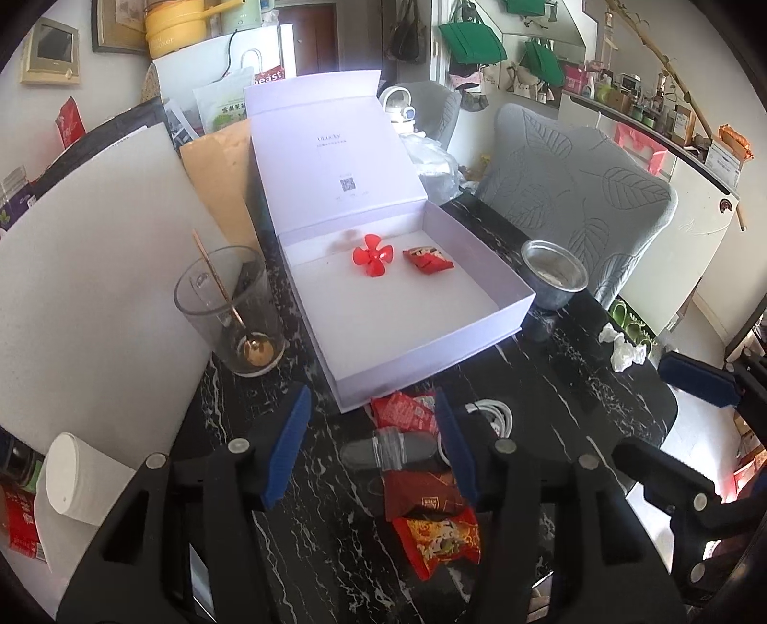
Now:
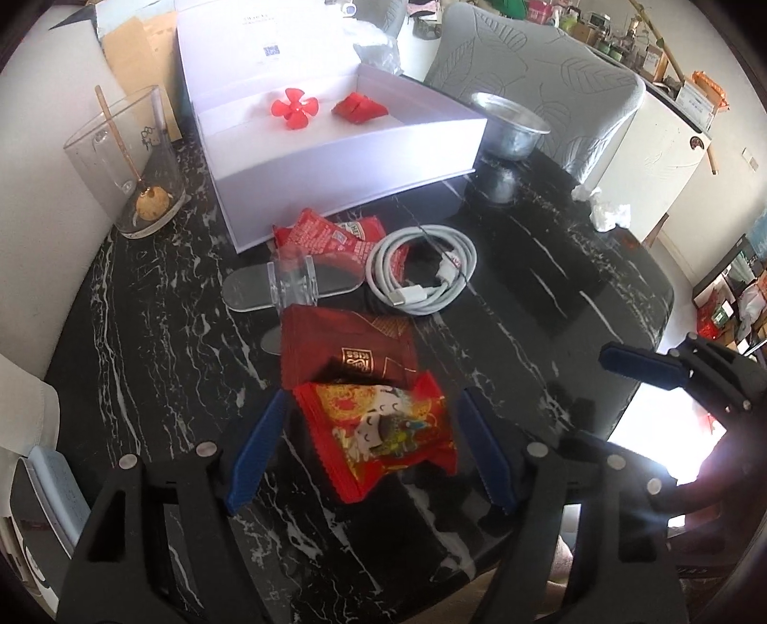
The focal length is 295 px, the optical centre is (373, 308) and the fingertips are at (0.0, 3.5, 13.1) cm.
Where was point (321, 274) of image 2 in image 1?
[408, 444]
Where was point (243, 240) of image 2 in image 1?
[346, 403]
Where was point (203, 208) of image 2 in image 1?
[304, 359]
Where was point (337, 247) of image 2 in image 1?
[418, 423]
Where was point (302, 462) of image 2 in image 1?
[389, 555]
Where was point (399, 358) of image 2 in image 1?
[453, 498]
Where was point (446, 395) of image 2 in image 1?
[479, 522]
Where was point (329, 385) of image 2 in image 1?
[415, 520]
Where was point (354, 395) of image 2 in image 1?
[429, 527]
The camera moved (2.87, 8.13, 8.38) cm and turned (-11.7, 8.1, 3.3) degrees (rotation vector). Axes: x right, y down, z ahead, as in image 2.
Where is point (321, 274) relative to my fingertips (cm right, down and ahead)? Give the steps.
In image 1: (408, 444)
Lens distortion: too large to triangulate
Depth ≈ 15.4 cm
Right of the camera = (x − centre x) × depth / focal length = (321 − 373) × 15.4 / 295 = -2.7 cm
Down from the camera = (y − centre y) × depth / focal length = (274 − 308) × 15.4 / 295 = -1.8 cm
Offset = (right, down, depth) − fingertips = (-2.7, -1.8, 15.4) − (0.0, 3.5, 13.1) = (-2.7, -5.3, 2.3) cm
Between the fingers? no
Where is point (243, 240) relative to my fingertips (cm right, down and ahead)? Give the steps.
In image 1: (346, 403)
Lens distortion: too large to triangulate
Depth ≈ 17.8 cm
Right of the camera ≈ -8.6 cm
Down from the camera ≈ -4.5 cm
Offset = (right, down, depth) − fingertips = (-8.6, -4.5, 17.8) − (0.0, 3.5, 13.1) = (-8.6, -8.0, 4.7) cm
Between the fingers? no
